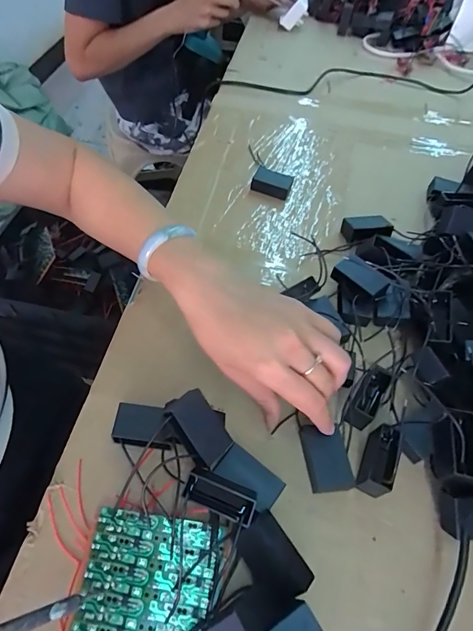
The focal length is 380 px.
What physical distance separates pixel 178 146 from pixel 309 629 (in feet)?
3.278

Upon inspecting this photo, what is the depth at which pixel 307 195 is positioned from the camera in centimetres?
49.7

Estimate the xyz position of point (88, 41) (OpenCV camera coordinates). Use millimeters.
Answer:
(-307, -566, 755)

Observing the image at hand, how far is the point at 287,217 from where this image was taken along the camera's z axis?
0.476m

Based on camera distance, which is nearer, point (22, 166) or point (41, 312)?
point (22, 166)

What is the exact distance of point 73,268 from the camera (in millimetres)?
875

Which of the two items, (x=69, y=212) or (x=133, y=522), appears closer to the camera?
(x=133, y=522)

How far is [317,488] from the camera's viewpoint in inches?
11.88

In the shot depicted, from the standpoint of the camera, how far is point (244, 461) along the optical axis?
0.956ft

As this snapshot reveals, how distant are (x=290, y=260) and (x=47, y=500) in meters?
0.325

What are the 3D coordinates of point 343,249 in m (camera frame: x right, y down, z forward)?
(0.117, -0.075, 0.444)

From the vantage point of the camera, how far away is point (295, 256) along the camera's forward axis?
43.6 cm

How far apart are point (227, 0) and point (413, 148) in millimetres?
461

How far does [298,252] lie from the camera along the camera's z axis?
1.437 feet

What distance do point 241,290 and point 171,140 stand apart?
32.06 inches

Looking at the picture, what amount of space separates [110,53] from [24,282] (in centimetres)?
54.7

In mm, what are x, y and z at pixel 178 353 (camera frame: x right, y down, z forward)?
(-57, 36, 359)

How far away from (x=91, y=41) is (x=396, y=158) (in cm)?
64.3

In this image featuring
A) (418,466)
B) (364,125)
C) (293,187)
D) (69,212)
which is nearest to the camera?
(418,466)

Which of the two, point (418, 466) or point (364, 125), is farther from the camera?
point (364, 125)

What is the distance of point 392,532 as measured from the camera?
0.294 m

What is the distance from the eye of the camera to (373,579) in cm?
27.3

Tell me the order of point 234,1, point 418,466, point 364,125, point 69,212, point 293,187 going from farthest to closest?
point 234,1 > point 364,125 > point 293,187 > point 69,212 > point 418,466
